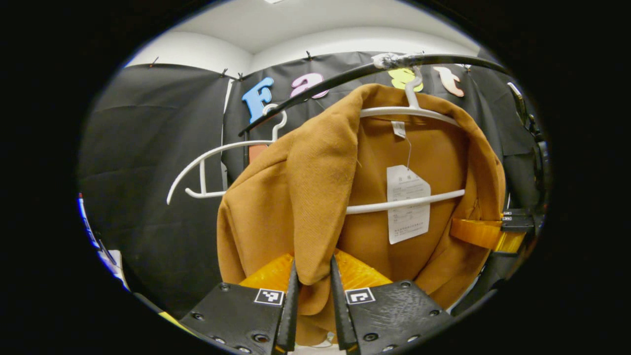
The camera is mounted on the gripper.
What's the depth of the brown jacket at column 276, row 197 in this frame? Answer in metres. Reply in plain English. Its depth is about 0.110 meters.
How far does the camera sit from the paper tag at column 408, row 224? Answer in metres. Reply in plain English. Depth: 0.136 meters.
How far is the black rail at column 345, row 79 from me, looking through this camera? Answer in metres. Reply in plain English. Maybe 0.158 meters.
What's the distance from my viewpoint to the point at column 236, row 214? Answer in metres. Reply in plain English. 0.100 meters or so.
